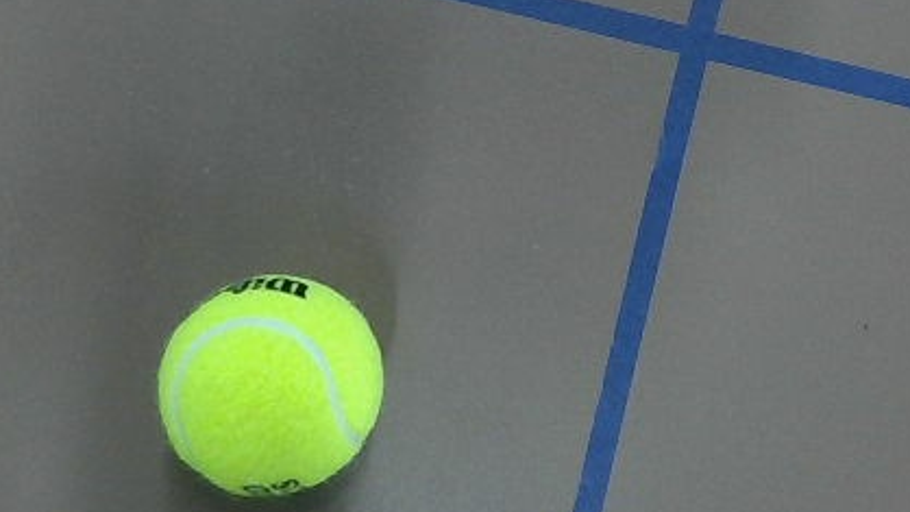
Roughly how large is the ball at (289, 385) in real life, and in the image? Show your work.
True size ≈ 6.6 cm
Edge pixels: (160, 385), (382, 385)
Size in the image = 382 − 160 = 222 px
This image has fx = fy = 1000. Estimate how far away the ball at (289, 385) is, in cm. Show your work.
Depth = focal length × true size / size in the image = 1000 × 6.6 / 222 = 29.7 cm
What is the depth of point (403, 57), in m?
0.355
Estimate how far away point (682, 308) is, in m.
0.358
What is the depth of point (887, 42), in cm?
35.9
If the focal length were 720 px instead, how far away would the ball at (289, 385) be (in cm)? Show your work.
Depth = focal length × true size / size in the image = 720 × 6.6 / 222 = 21.4 cm
